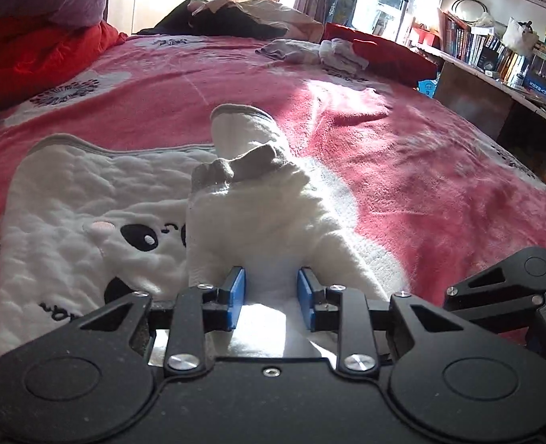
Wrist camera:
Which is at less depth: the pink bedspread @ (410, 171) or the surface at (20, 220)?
The closer one is the surface at (20, 220).

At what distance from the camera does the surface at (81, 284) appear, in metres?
Its depth is about 0.127 metres.

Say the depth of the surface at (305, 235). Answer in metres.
It's about 0.161 metres away.

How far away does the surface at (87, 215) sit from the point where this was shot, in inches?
Close to 6.4 inches.

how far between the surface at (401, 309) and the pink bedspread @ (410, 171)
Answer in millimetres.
~272 millimetres

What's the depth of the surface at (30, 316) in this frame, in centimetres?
10.2 centimetres.

